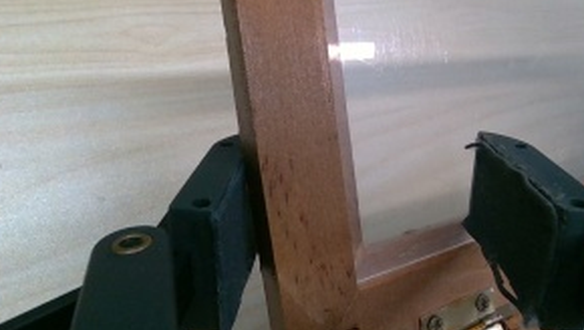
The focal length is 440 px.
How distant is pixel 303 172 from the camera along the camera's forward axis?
0.08 meters

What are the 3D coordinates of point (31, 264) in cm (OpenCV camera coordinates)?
(-7.0, 2.7, 12.6)

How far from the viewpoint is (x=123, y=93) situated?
15.8 cm

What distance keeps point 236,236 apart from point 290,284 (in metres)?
0.01

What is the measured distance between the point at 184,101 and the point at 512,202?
0.12 meters

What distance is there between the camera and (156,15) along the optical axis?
0.587 feet

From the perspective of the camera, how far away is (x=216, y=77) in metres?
0.17

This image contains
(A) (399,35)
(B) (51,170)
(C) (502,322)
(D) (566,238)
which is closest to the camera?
(D) (566,238)

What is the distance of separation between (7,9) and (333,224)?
0.15m

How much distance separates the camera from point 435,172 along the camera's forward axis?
188 millimetres

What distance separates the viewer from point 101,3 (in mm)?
173

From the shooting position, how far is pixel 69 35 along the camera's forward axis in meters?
0.16

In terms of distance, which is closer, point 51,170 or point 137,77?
point 51,170

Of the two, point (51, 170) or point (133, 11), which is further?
point (133, 11)

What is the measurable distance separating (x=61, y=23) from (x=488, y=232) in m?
0.16

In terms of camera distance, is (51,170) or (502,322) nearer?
(502,322)

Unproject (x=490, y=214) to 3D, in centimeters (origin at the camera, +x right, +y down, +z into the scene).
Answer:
(4.1, 1.0, 8.7)

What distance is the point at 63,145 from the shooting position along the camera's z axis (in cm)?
14.3

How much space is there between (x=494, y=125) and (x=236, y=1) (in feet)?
0.59

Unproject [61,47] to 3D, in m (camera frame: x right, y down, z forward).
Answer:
(-0.080, -0.041, 0.159)

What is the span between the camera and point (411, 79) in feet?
0.69

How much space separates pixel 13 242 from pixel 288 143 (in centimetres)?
9.2

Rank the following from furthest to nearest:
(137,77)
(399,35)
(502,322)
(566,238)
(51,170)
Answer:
(399,35), (137,77), (51,170), (502,322), (566,238)
